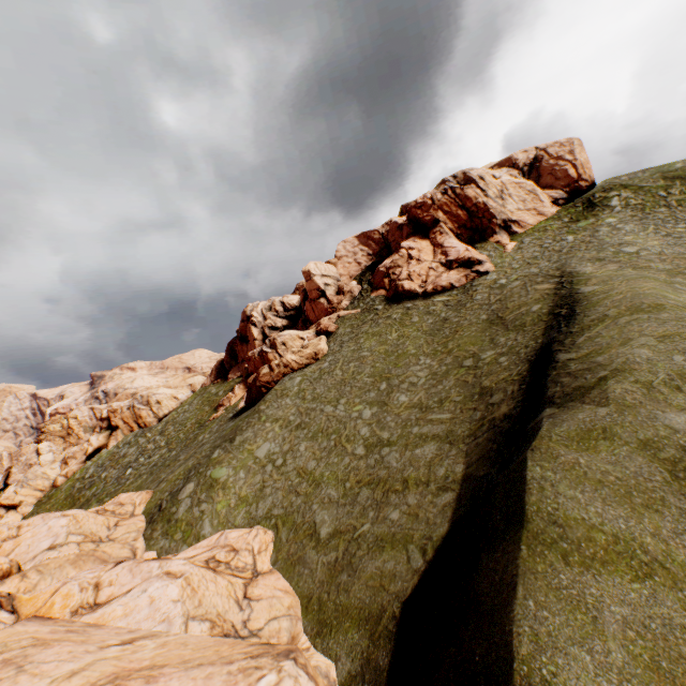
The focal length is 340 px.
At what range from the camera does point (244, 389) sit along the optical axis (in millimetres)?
48156

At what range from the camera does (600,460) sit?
9953 millimetres

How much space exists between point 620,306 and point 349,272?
133ft

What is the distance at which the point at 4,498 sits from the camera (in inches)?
1967

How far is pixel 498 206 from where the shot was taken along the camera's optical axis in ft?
148

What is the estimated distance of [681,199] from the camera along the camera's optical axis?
114 feet

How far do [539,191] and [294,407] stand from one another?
4301 centimetres

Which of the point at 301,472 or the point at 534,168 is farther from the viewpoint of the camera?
the point at 534,168

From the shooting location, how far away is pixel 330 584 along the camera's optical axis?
611 inches

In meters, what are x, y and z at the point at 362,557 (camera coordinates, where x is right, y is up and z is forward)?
(0.91, -9.90, 15.80)

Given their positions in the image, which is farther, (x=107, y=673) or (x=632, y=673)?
(x=107, y=673)

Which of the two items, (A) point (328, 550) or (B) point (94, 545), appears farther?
(B) point (94, 545)

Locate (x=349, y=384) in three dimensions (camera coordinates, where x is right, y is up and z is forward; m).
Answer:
(0.63, -3.74, 31.11)

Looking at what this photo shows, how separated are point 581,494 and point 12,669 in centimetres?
1550

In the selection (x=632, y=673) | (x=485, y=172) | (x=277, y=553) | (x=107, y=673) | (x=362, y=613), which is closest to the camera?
(x=632, y=673)

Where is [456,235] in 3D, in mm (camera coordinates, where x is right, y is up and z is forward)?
(15042, 14329, 45625)

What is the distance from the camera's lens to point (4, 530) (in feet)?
79.8

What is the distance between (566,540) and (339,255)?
5218cm

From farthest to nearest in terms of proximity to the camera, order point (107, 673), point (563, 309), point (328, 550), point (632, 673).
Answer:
point (563, 309)
point (328, 550)
point (107, 673)
point (632, 673)

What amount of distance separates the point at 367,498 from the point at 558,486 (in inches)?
463

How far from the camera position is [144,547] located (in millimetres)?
22328

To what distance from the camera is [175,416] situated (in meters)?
56.1

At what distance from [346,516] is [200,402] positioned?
44.2 meters
